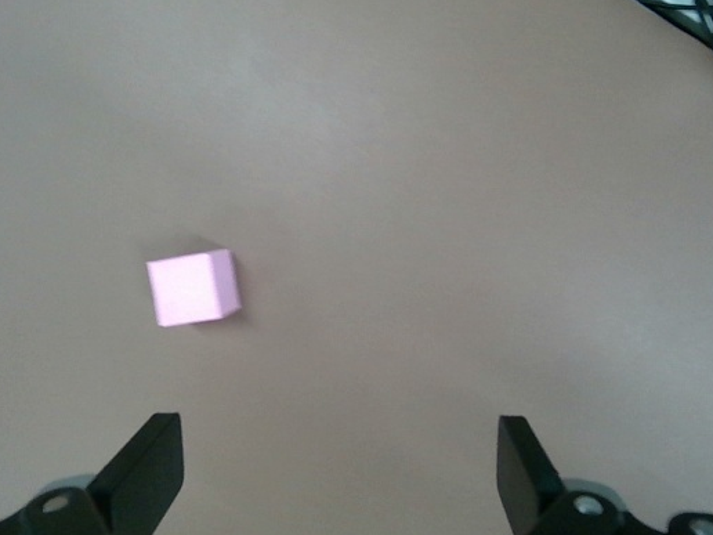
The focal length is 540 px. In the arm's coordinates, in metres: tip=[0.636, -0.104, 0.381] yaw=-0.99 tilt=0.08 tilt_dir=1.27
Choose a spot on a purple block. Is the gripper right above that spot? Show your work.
Purple block: at (195, 285)
Going straight down, the gripper lands at: (384, 295)
Error right in the picture: about -0.173 m
Error up in the picture: about 0.018 m
Picture right, in the arm's axes = (cos(yaw), sin(yaw)) = (cos(-0.99), sin(-0.99)) = (0.549, -0.836)
Picture up, in the arm's axes = (-sin(yaw), cos(yaw)) = (0.836, 0.549)
Move = error right * picture right + error up * picture up = -0.173 * (0.549, -0.836) + 0.018 * (0.836, 0.549) = (-0.080, 0.155) m
Goal = tip + move = (0.636, -0.104) + (-0.080, 0.155) = (0.556, 0.051) m
Distance to move = sqrt((-0.080)^2 + 0.155^2) = 0.174 m
Lined up (within 0.02 m)? 0.174 >= 0.02, so no
